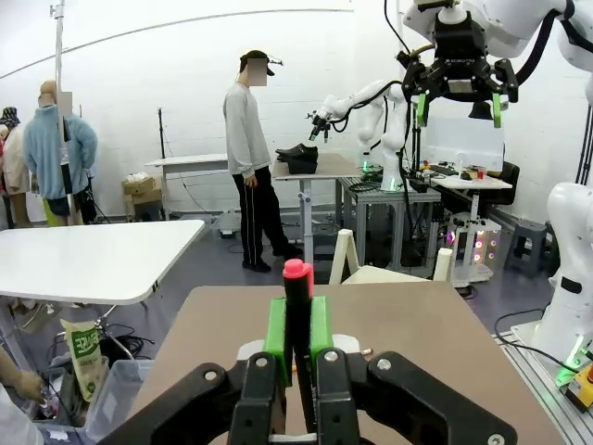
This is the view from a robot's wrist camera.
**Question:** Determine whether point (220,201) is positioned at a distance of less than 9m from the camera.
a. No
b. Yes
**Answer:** b. Yes

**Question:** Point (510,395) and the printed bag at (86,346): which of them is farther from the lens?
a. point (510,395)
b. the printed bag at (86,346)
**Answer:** b. the printed bag at (86,346)

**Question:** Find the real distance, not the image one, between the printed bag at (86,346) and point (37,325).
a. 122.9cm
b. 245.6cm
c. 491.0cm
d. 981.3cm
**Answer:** a. 122.9cm

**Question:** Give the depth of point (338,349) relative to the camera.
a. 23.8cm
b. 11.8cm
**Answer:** b. 11.8cm

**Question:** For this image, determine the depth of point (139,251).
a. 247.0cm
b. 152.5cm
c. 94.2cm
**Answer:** c. 94.2cm

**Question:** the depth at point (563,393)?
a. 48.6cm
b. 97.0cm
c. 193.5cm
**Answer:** a. 48.6cm

